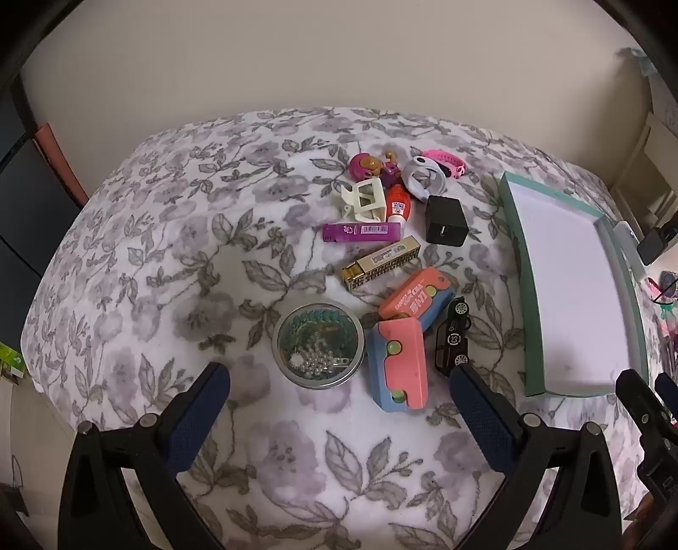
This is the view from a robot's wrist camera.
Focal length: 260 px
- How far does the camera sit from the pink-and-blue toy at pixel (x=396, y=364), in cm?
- 17.8 cm
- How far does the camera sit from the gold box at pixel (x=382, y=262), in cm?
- 23.1 cm
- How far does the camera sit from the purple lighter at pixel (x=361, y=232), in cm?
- 25.2 cm
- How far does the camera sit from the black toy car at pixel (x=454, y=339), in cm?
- 18.4 cm
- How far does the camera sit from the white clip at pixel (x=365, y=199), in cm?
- 26.9 cm
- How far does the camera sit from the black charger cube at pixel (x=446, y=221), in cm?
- 24.1 cm
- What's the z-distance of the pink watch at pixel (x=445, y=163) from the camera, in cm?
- 33.4 cm
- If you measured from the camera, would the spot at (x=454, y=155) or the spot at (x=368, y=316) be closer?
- the spot at (x=368, y=316)
